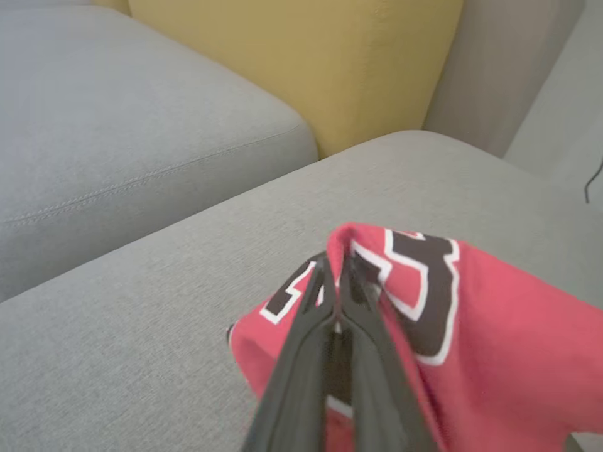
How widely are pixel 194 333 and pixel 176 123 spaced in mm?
424

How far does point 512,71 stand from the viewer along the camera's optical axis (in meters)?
0.62

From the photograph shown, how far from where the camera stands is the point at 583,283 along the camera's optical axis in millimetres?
300

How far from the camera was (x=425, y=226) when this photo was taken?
343 millimetres

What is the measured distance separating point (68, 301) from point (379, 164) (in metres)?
0.40

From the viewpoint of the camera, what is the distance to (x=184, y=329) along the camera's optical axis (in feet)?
0.79

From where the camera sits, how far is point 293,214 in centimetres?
35.3

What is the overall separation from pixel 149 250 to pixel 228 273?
0.09 meters

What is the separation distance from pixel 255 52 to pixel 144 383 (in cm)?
73.6

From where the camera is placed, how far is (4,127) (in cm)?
50.0

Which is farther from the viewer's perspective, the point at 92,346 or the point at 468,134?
the point at 468,134

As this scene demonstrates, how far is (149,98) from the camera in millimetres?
599

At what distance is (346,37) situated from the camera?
0.55m

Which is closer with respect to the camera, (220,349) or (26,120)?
(220,349)

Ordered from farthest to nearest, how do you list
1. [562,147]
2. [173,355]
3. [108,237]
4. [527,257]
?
[562,147], [108,237], [527,257], [173,355]

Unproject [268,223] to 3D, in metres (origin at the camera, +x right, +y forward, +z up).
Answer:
(-0.035, 0.341, 0.002)

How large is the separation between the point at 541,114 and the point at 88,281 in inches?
35.31

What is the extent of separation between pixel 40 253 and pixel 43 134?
0.640 ft

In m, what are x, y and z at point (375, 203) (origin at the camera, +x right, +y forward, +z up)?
(0.092, 0.375, 0.029)

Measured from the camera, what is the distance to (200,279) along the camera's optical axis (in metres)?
0.28

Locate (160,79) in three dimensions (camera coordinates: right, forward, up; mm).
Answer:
(-289, 671, 303)

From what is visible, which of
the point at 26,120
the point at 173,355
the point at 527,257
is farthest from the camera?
the point at 26,120
